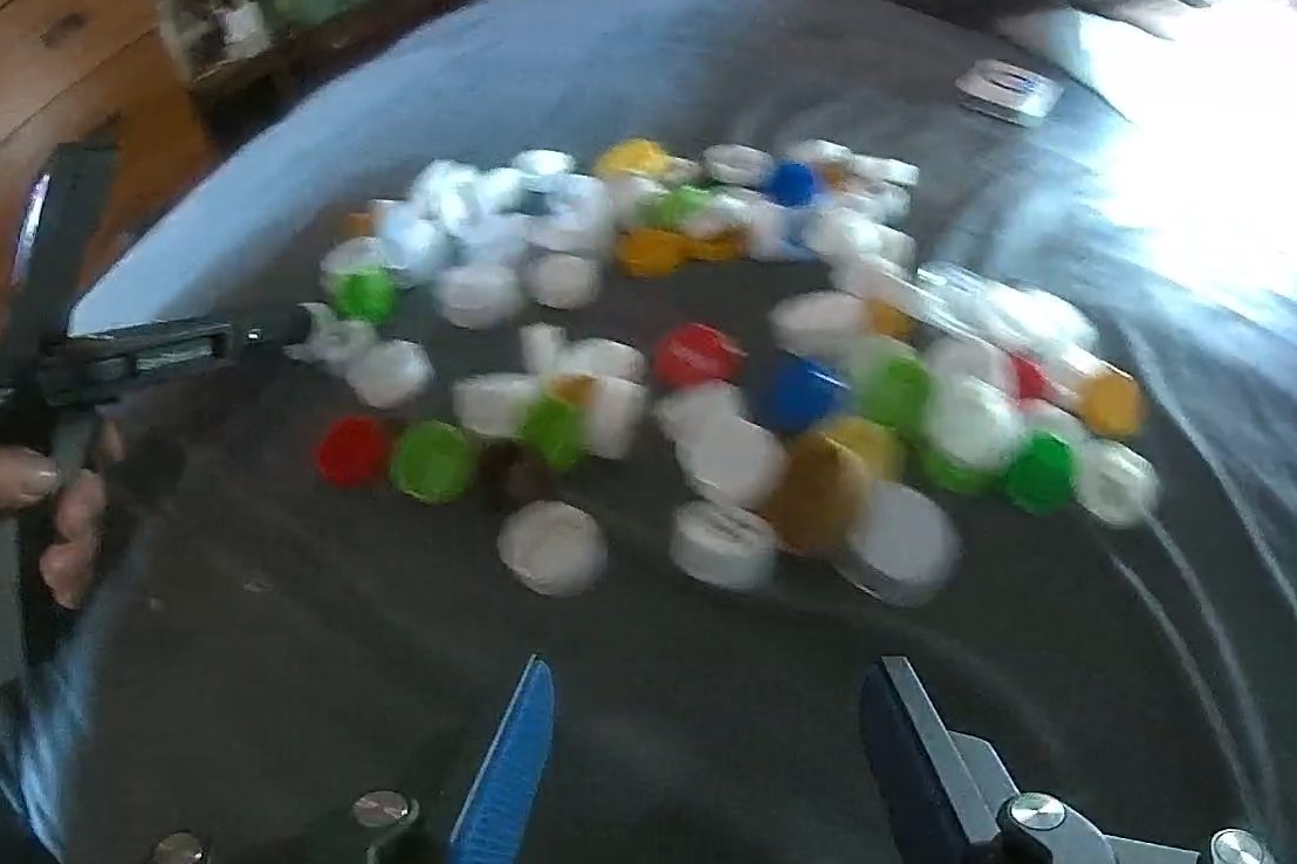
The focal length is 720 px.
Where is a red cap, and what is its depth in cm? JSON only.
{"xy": [699, 355], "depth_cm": 28.1}
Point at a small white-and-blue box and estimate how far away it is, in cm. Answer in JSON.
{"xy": [1007, 88], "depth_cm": 45.2}
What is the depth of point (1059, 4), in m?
0.503
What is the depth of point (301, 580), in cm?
23.7
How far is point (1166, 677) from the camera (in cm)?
20.4
